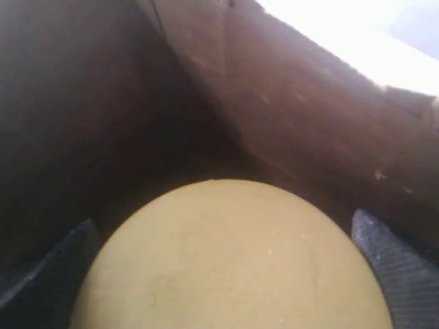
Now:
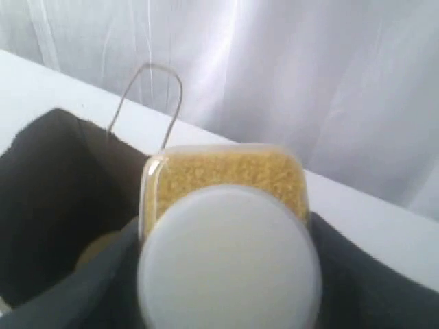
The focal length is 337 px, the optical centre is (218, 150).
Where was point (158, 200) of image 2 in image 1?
moved
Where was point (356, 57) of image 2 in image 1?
out of view
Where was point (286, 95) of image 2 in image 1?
out of view
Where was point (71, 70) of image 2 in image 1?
out of view
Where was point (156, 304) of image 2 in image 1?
moved
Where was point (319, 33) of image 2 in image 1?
out of view
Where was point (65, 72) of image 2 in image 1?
out of view
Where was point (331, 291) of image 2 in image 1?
on the gripper
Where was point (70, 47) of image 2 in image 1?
out of view
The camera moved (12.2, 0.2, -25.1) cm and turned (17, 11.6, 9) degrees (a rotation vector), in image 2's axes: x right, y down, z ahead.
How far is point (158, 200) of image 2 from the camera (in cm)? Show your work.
Match in image 1: it moved, so can't triangulate
Depth ~ 9.4 cm
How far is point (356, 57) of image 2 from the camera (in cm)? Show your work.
Match in image 1: out of view, so can't triangulate
Depth ~ 62.7 cm
